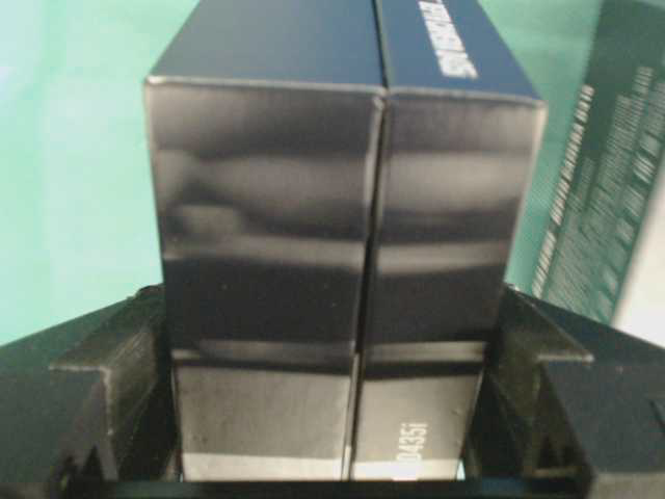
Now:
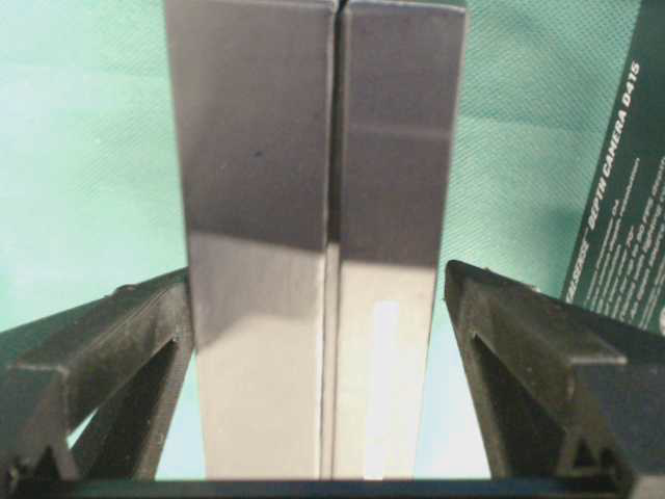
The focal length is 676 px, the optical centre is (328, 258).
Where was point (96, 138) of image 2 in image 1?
[132, 148]
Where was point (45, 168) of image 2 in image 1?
[85, 174]
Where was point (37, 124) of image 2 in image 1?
[81, 135]
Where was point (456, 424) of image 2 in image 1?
hidden
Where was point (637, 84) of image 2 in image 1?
[593, 105]
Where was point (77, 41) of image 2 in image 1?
[121, 63]
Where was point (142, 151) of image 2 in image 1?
hidden
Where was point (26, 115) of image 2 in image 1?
[71, 127]
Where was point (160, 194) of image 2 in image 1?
hidden
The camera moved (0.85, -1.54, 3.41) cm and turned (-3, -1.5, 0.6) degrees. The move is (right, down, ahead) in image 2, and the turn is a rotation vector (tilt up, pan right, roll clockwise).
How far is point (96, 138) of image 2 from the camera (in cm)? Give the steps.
Match in image 1: (132, 148)
Lens distortion: small
With the camera's turn undone = (132, 148) rotated by (3, 1.5, -0.6) degrees = (148, 114)
Shift in x = 148 - 96 = 52 px
Pixels from centre = 148 - 328 = -180 px
Depth = (focal length · move right - pixels from centre · move ahead) / shift = (676 · 0.85 - (-180) · 3.41) / 52 = (574.6 - (-613.8)) / 52 = 1188.4 / 52 = 22.9 cm
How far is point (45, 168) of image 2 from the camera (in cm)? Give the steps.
Match in image 1: (85, 174)
Lens distortion: small
With the camera's turn undone = (85, 174) rotated by (3, 1.5, -0.6) degrees = (102, 141)
Shift in x = 102 - 45 = 57 px
Pixels from centre = 102 - 328 = -226 px
Depth = (focal length · move right - pixels from centre · move ahead) / shift = (676 · 0.85 - (-226) · 3.41) / 57 = (574.6 - (-770.66)) / 57 = 1345.26 / 57 = 23.6 cm
